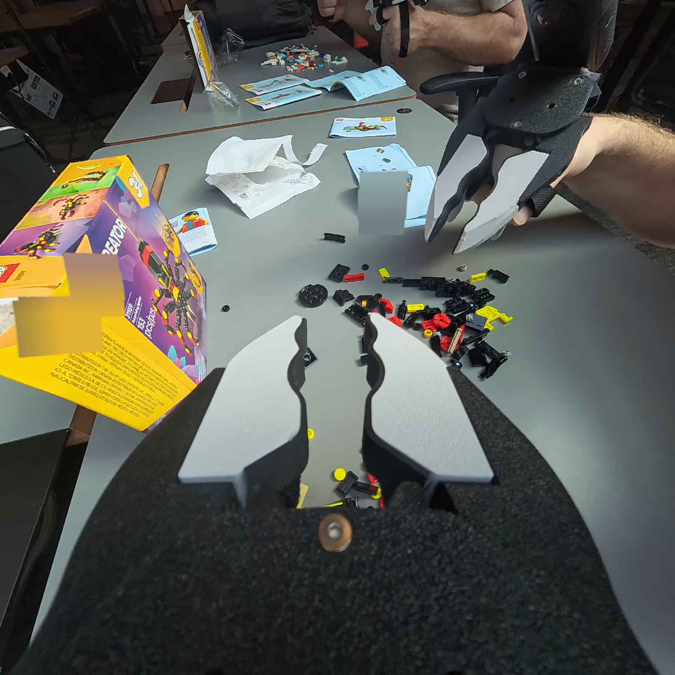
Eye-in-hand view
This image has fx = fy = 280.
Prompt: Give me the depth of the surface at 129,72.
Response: 145.8in

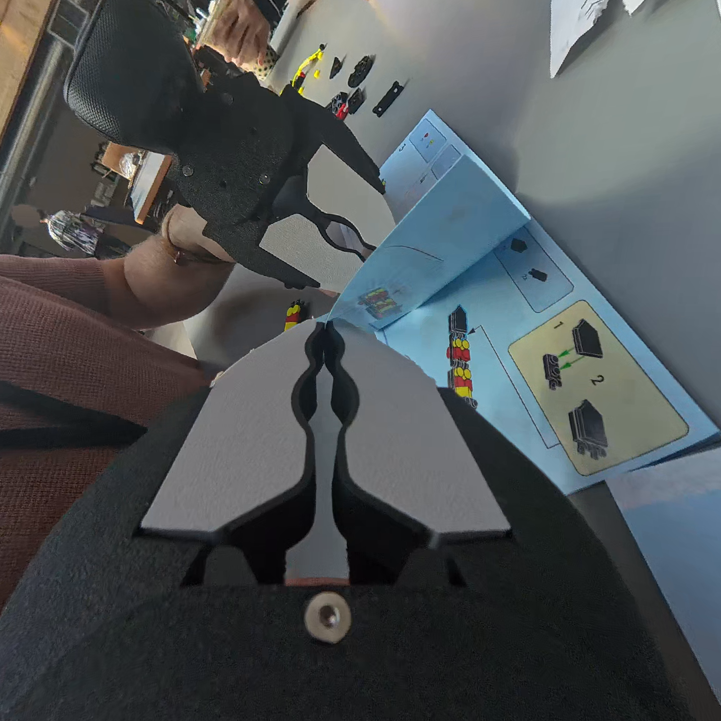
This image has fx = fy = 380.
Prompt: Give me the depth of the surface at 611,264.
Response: 6.1in

